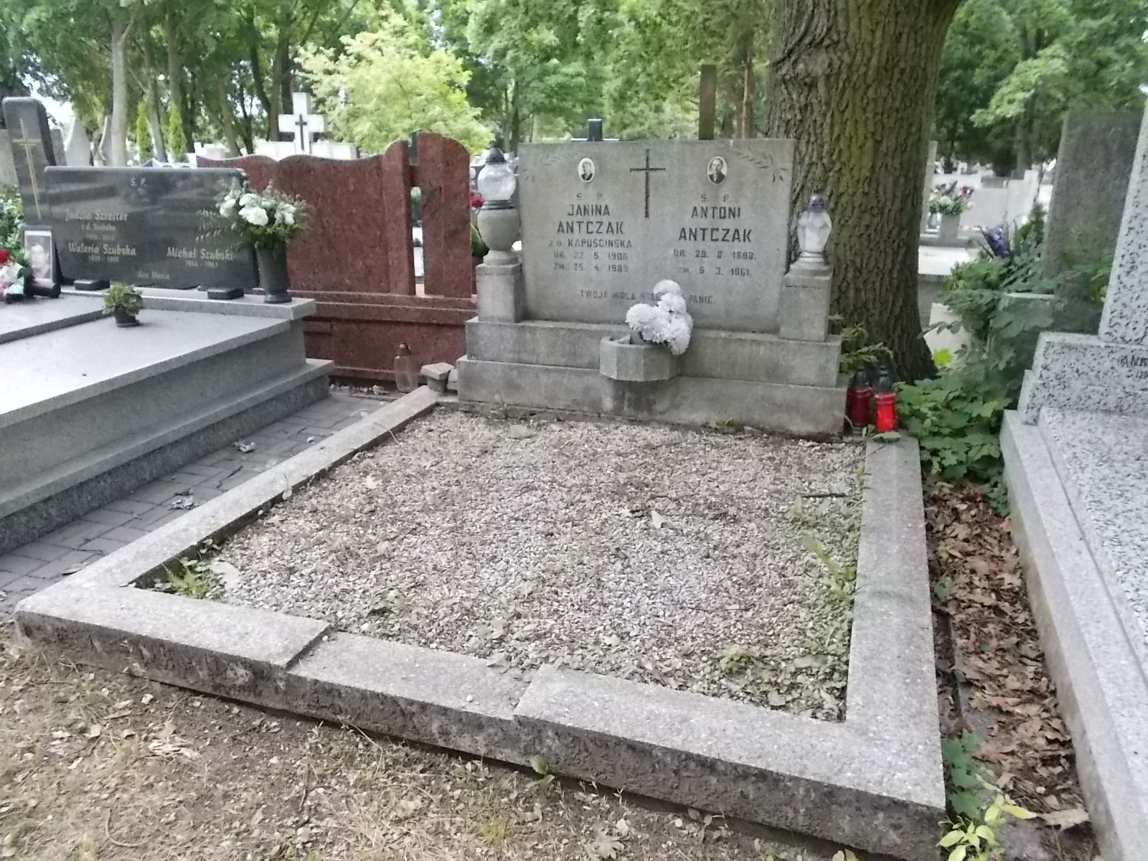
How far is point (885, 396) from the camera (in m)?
3.573
